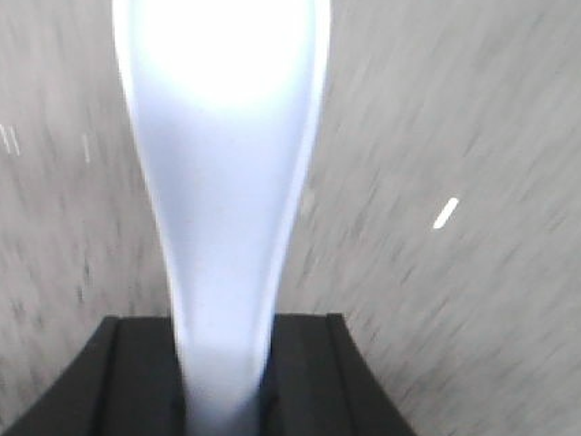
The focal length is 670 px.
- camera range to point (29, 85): 224 mm
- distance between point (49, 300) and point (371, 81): 133 mm
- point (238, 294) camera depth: 104 mm
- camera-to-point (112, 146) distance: 222 mm
